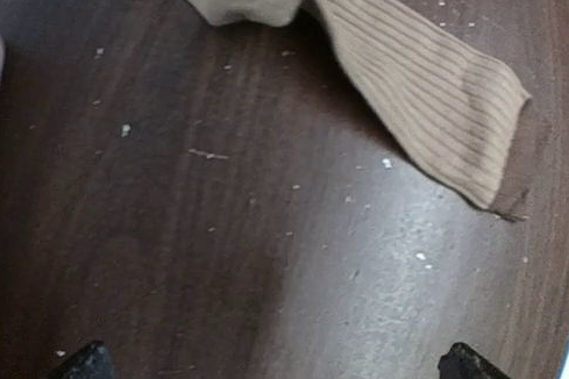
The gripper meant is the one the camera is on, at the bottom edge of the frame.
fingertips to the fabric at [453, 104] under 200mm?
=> Yes
